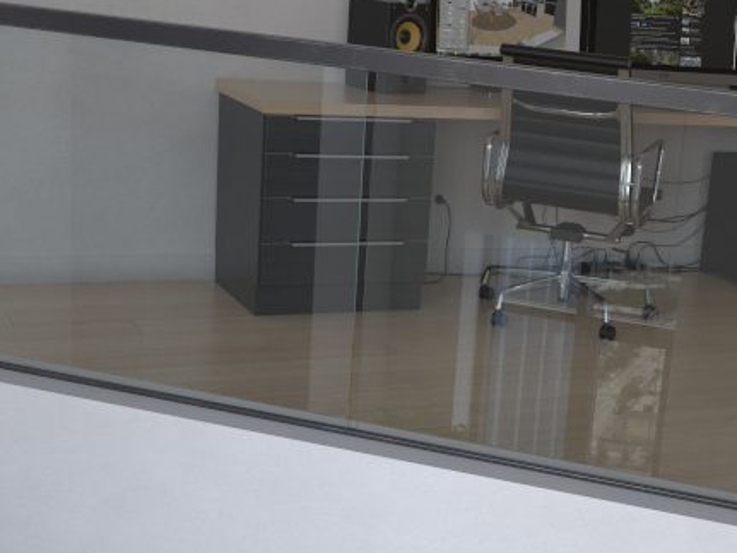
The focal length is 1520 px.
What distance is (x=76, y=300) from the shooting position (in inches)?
151

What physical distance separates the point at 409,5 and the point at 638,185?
2564 mm

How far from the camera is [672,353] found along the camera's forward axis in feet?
10.6

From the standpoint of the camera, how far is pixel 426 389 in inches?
138

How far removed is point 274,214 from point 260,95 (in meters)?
0.27

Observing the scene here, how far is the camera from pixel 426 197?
11.2 feet

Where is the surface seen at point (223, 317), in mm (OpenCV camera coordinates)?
(-342, 100, 3688)

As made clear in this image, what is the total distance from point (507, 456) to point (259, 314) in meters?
0.68

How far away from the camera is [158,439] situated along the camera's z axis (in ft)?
12.2

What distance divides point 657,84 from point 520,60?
7.13ft

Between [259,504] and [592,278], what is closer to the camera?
[592,278]

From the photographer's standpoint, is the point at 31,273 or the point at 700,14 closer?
the point at 31,273

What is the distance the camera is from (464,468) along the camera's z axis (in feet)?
11.2

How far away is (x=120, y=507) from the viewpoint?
3.79 meters

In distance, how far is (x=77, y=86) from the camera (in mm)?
3726

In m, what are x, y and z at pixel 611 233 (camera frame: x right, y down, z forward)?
(0.52, -0.09, 3.26)

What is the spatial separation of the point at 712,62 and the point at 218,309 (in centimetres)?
326

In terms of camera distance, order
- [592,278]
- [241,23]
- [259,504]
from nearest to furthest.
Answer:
1. [592,278]
2. [259,504]
3. [241,23]

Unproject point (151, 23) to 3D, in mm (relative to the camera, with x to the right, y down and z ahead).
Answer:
(-485, -571, 3589)

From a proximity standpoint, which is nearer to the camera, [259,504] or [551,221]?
[551,221]

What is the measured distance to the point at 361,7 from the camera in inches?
224

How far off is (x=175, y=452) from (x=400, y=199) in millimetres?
838

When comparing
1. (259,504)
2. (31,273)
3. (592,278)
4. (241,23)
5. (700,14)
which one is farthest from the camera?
(700,14)
